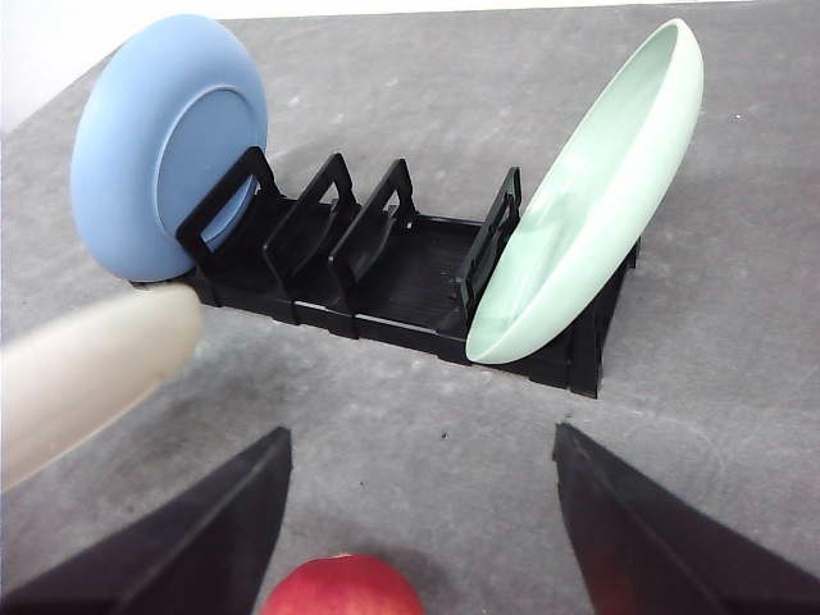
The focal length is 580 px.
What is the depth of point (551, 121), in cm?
52.8
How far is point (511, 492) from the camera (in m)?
0.320
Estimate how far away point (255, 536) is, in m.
0.102
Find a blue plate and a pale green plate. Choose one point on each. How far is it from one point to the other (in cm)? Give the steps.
Blue plate: pixel (174, 109), depth ≈ 35.7 cm
Pale green plate: pixel (568, 205), depth ≈ 37.1 cm
Offset across the image ≈ 25.1 cm
Depth offset = 37.1 − 35.7 = 1.4 cm
Distance = √(offset across the image² + depth offset²) = √(25.1² + 1.4²) = 25.1 cm
